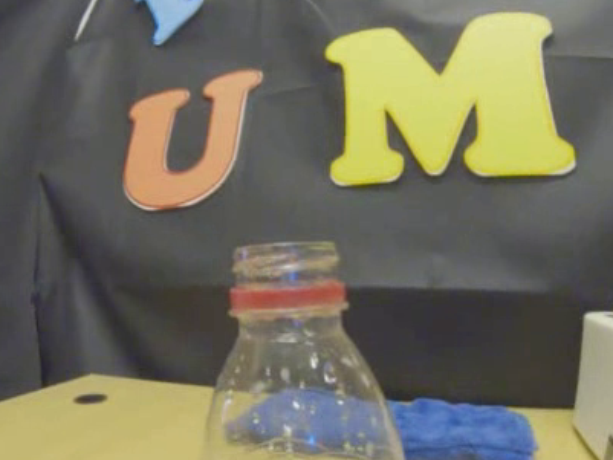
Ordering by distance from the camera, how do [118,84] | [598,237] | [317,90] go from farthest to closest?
[118,84], [317,90], [598,237]

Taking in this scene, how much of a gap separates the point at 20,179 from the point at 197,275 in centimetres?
75.4

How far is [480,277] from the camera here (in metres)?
0.647

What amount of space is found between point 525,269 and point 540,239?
53 millimetres

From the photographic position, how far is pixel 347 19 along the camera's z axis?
33.51 inches

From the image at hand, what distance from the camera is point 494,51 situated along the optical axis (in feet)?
2.277

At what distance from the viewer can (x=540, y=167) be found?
63.3cm

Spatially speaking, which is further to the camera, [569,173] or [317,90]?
[317,90]

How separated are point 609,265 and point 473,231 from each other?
7.76 inches

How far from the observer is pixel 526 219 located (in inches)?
24.82

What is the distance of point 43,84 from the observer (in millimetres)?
1351

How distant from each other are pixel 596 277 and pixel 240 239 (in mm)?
577

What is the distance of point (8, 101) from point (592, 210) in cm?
149.1

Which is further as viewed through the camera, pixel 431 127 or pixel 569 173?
pixel 431 127

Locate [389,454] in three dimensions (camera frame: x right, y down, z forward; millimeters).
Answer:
(23, 69, 120)

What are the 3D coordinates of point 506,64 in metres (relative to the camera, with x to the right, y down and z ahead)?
(0.292, -0.307, 0.681)

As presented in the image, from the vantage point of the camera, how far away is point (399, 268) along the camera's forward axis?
2.320 feet

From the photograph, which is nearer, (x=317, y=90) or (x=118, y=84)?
(x=317, y=90)

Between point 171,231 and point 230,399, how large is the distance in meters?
0.868

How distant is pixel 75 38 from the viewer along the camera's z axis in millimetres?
1446

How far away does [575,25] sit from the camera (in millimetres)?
634

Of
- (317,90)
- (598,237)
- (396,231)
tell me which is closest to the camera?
(598,237)

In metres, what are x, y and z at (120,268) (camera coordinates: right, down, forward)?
(-0.403, 0.076, 1.015)
